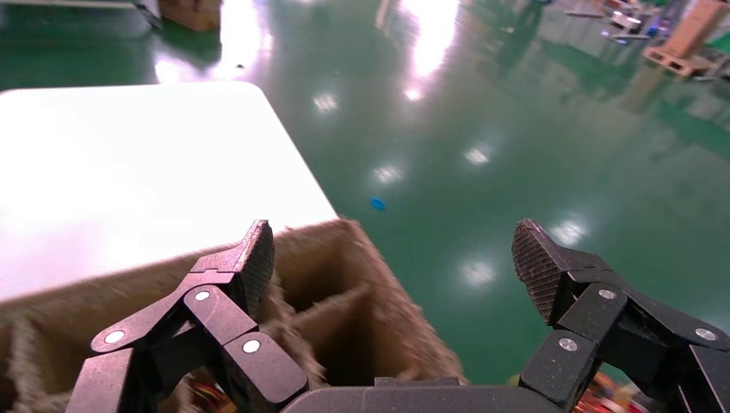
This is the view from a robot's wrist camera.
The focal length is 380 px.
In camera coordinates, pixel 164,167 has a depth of 76 cm.
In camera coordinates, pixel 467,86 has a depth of 296 cm.
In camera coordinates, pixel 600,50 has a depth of 458 cm.
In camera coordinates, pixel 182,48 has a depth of 237 cm.
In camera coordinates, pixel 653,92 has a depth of 393 cm.
